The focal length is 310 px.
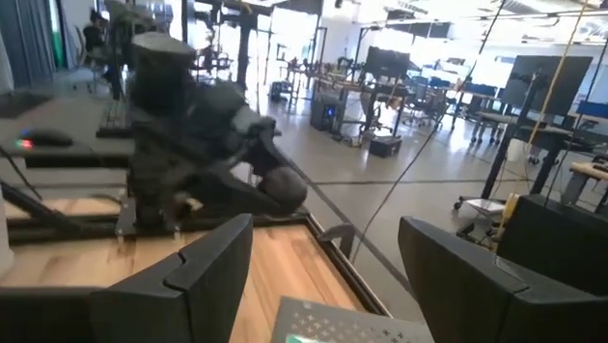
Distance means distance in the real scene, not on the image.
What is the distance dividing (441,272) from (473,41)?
5.779m

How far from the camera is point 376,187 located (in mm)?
3475

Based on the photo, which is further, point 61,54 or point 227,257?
point 61,54

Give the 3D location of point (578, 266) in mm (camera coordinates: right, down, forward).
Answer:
(1654, 570, 1876)

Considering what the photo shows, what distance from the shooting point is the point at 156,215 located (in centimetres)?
66.7

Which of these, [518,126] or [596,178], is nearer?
[596,178]

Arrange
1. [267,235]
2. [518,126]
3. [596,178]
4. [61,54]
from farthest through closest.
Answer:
[61,54] > [518,126] > [596,178] > [267,235]

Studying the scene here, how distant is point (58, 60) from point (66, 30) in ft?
1.509

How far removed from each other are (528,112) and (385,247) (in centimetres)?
149.3

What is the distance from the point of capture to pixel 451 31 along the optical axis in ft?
16.119

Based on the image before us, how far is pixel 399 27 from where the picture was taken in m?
5.130

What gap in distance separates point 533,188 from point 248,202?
2.992m

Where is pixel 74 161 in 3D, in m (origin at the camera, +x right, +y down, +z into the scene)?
(-0.637, -0.027, 0.858)

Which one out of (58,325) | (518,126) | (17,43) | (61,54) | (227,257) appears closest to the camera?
(58,325)

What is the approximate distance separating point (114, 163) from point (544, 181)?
9.708 feet

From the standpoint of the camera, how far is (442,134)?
5476 millimetres

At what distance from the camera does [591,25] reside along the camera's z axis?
398.8cm

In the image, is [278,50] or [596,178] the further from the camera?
[278,50]

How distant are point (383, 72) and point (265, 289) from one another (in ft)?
15.946

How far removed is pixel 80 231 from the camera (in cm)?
61.3

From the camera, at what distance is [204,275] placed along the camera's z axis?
66mm

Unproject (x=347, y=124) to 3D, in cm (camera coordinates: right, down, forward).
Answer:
(73.6, -79.6, 528.6)

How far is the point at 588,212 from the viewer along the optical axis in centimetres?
206.7
